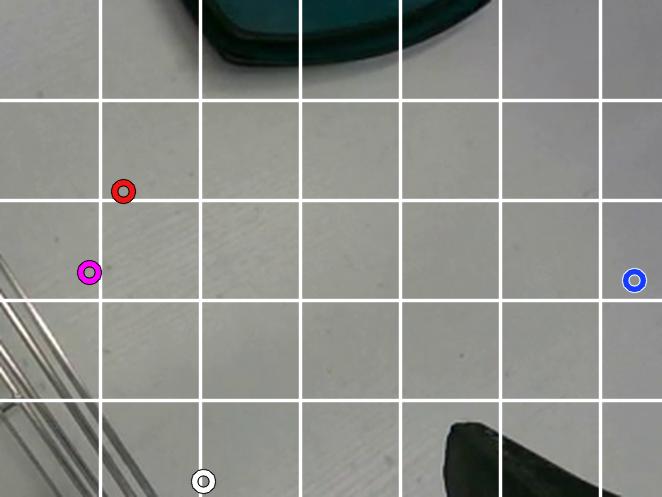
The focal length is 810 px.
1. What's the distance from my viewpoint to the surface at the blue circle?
50.0 cm
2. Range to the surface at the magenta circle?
37.8 cm
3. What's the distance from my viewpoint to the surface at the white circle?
37.6 cm
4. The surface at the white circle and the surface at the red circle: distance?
14.6 cm
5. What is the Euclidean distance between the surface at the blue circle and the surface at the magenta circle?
31.7 cm
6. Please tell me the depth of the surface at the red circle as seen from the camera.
39.3 cm
